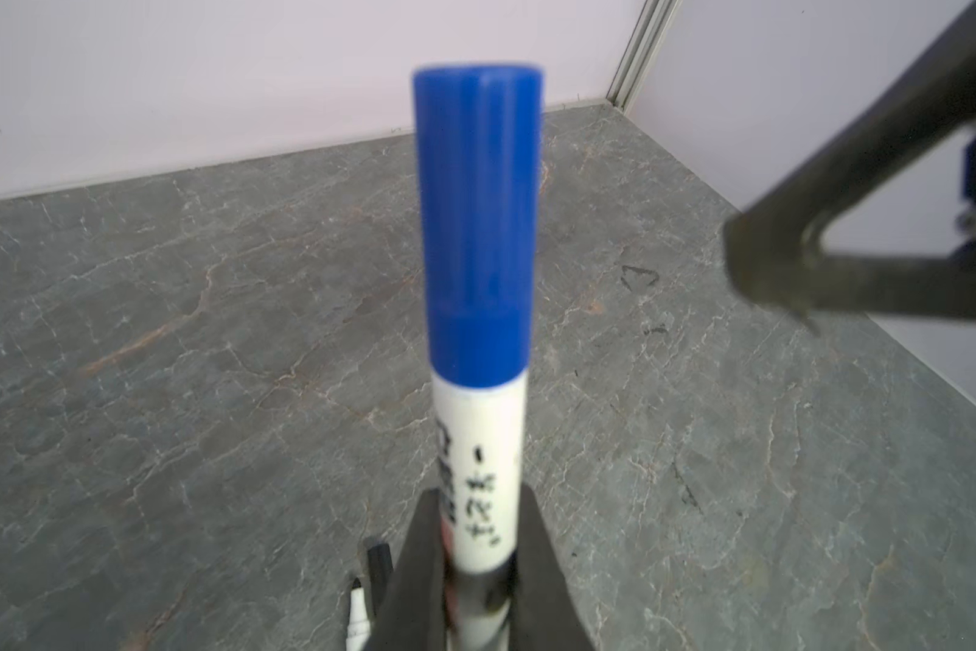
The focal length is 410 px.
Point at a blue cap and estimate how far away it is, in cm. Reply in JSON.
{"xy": [477, 104], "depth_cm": 4.1}
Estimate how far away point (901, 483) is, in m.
0.34
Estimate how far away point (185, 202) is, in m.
0.39
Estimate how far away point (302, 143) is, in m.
0.47
